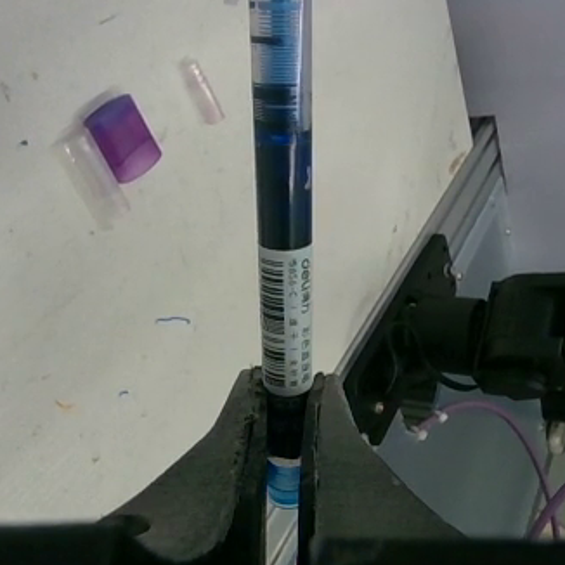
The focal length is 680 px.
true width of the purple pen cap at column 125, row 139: 2.4 cm
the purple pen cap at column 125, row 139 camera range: 29.5 cm
